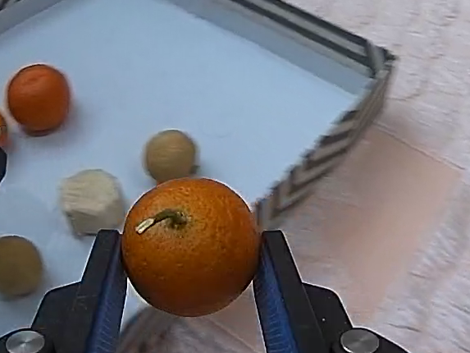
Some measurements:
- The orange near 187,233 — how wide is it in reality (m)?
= 0.030
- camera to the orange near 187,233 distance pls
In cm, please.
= 10.4
